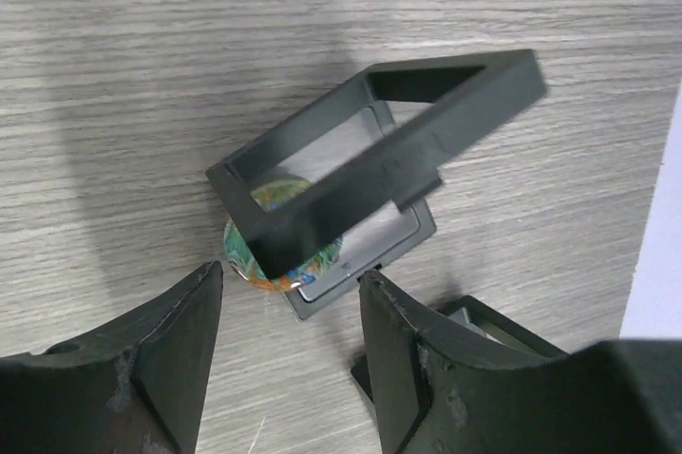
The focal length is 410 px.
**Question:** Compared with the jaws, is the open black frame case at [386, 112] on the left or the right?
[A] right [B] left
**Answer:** [A] right

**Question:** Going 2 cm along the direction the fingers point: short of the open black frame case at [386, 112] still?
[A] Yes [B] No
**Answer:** [A] Yes

